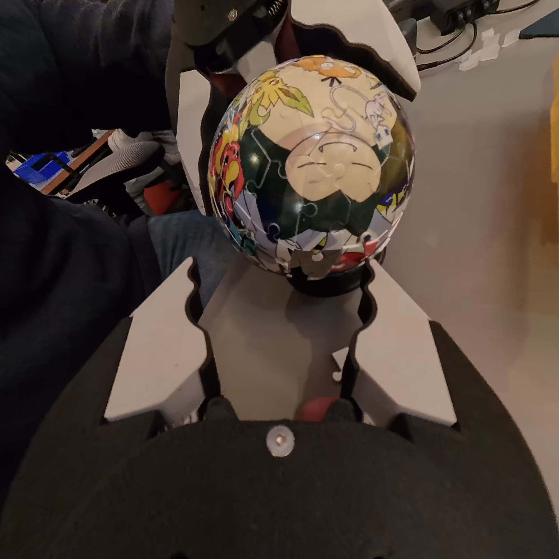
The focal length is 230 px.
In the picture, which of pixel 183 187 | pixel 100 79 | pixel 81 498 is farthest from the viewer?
pixel 183 187

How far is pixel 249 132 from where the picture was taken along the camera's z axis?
0.105 m

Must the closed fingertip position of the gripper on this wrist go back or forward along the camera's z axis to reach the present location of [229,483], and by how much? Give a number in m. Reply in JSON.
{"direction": "back", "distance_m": 0.109}

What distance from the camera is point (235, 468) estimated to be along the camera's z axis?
0.045 metres

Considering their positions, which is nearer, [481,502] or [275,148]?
[481,502]

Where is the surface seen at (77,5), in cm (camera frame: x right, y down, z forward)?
(-20.3, -27.5, 23.5)

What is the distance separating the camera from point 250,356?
7.38 inches

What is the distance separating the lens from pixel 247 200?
111 mm

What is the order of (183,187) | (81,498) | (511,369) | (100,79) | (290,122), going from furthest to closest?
(183,187) → (100,79) → (511,369) → (290,122) → (81,498)

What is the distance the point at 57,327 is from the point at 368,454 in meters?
0.252

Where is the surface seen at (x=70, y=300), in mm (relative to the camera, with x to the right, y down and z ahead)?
(-187, 19, 210)

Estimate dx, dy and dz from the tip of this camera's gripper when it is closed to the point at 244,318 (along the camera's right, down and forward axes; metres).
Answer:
(-0.032, 0.050, 0.058)

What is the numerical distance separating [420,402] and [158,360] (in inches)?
2.91

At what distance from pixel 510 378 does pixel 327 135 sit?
151mm

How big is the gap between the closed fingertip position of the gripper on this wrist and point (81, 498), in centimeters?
12.8

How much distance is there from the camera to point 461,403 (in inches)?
2.39

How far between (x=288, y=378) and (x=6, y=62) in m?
0.387

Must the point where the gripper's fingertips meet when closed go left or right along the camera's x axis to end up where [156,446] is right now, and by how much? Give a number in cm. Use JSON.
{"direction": "left", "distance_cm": 2.6}

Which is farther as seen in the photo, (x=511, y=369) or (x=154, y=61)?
(x=154, y=61)

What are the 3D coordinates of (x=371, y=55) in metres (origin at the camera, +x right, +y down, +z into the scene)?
(0.046, -0.113, 0.118)

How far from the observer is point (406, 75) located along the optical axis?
0.384 ft

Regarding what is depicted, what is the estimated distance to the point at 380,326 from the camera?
83 mm

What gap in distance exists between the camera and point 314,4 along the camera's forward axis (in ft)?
0.408

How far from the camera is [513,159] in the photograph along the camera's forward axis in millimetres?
191

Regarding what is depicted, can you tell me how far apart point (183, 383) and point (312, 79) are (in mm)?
127

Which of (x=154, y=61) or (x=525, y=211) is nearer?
(x=525, y=211)

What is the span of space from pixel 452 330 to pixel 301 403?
0.104 m
